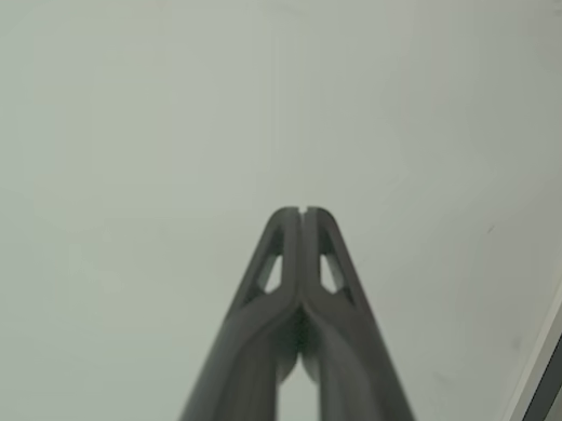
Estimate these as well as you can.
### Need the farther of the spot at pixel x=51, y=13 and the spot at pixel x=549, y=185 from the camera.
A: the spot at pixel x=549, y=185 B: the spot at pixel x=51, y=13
A

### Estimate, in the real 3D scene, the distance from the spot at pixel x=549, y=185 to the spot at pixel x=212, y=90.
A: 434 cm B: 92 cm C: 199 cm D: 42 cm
D

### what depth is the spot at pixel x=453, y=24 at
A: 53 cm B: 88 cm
A

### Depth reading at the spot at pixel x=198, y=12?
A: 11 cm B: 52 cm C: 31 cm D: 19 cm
B

